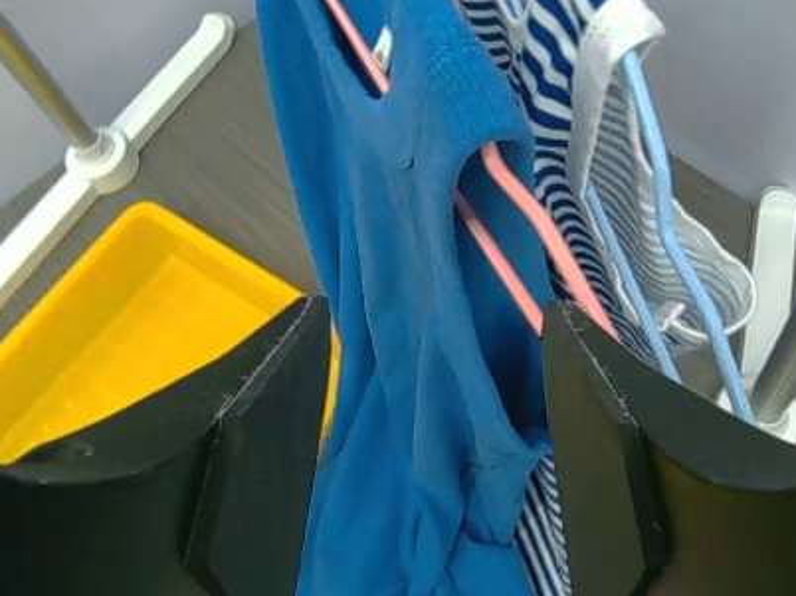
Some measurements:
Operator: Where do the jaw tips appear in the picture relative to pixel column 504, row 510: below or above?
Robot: Above.
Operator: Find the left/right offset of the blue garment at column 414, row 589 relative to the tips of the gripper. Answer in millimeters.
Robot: Left by 17 mm.
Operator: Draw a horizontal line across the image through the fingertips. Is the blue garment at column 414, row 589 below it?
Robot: Yes.
